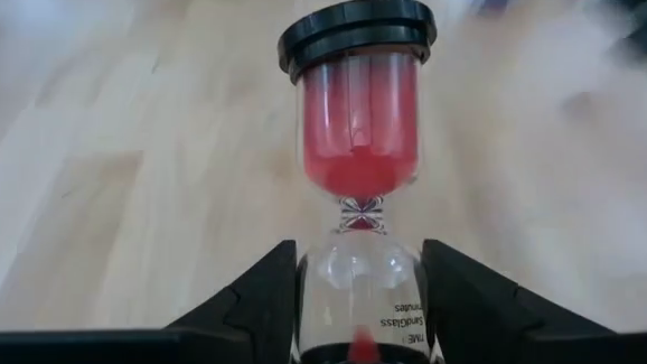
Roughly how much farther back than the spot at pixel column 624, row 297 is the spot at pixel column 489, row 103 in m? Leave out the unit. 0.074
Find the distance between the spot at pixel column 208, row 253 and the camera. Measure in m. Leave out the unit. 0.174
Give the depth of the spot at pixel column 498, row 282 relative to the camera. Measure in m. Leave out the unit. 0.076
